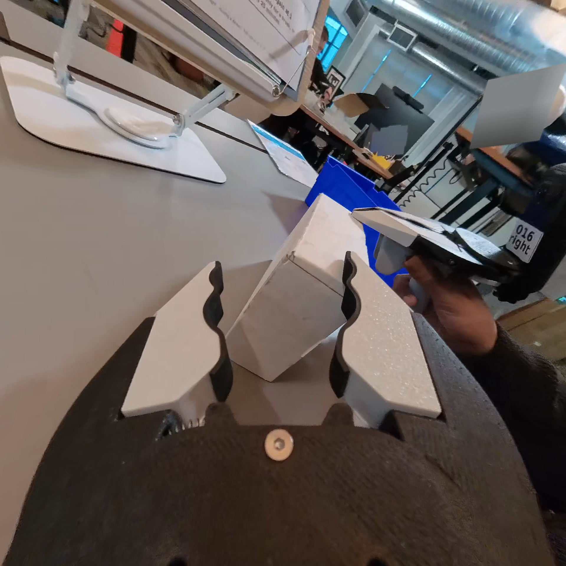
Range to pixel (33, 122)? A rough figure will do.
22cm.
Range to pixel (219, 274)? A rough figure will do.
13cm.
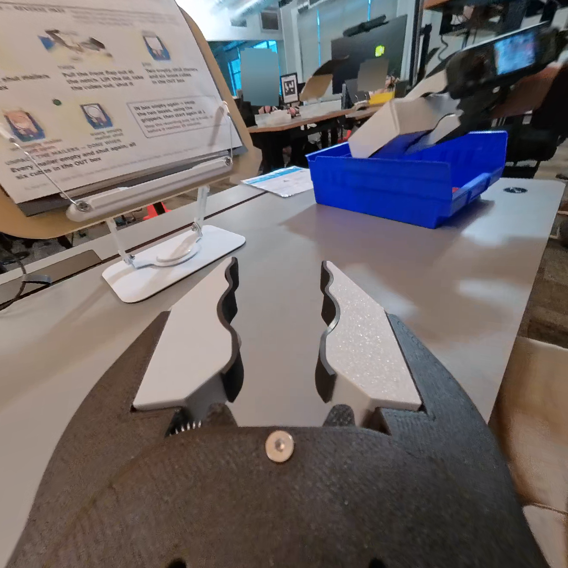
Range to pixel (279, 372)? A rough figure will do.
22cm.
Range to pixel (532, 446)? A rough figure will do.
22cm.
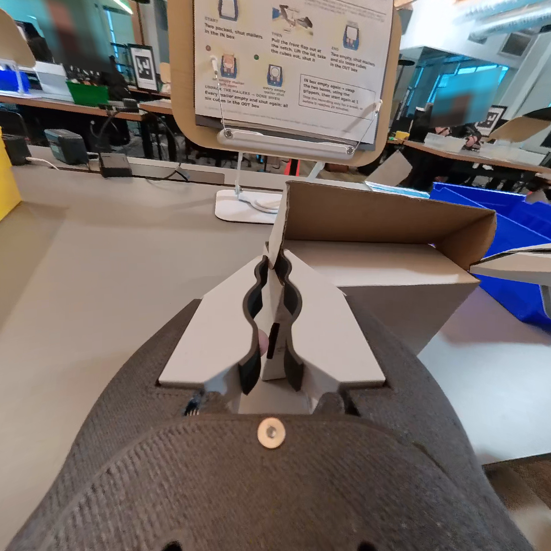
Range to pixel (249, 143)? A rough figure will do.
33cm.
Range to pixel (14, 276)? A rough figure will do.
24cm.
